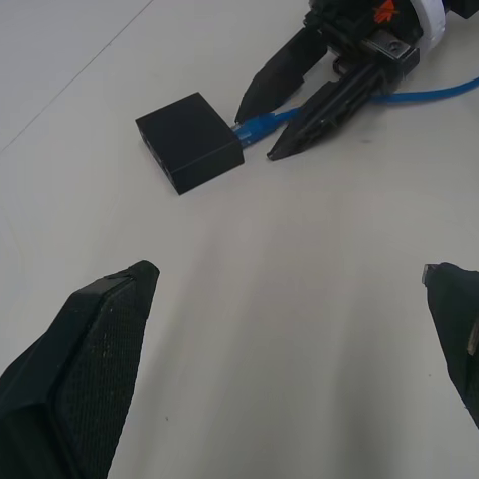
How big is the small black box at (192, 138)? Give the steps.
Real span ≈ 4.4 cm
Opposite edges: (155, 158), (225, 122)
Span in pixels = √((225 − 155)² + (158 − 122)²) = 79 px
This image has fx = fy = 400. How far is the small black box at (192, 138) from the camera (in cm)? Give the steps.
Distance from the camera = focal length × real span / span in pixels = 400 × 4.4 / 79 = 22.3 cm
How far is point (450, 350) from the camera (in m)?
0.088
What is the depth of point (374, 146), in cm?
22.3
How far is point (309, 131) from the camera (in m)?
0.219
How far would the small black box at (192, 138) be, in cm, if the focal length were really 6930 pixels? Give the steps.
Distance from the camera = focal length × real span / span in pixels = 6930 × 4.4 / 79 = 386.0 cm
